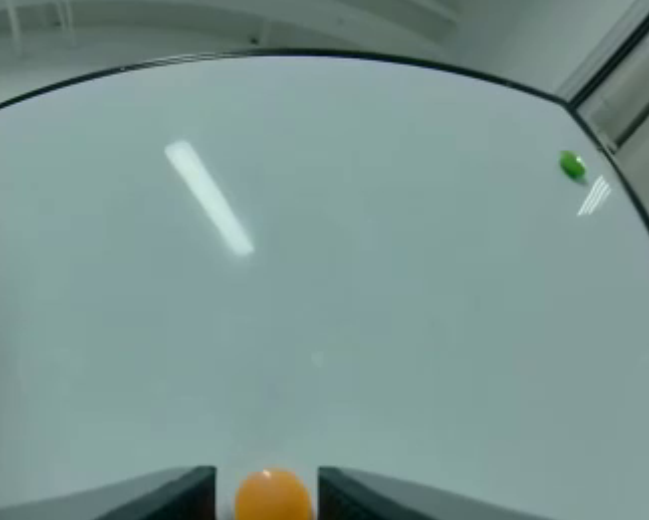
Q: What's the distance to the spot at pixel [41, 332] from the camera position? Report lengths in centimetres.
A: 11.6
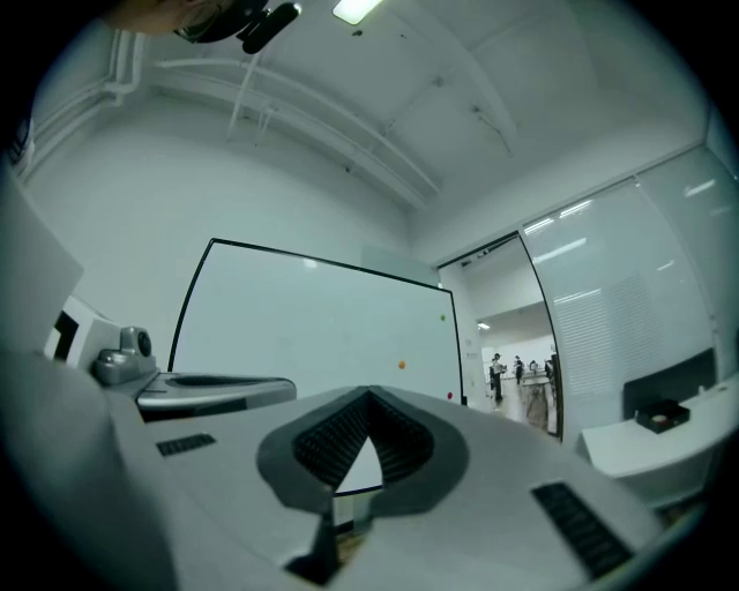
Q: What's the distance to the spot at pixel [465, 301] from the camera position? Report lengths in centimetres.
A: 280.7
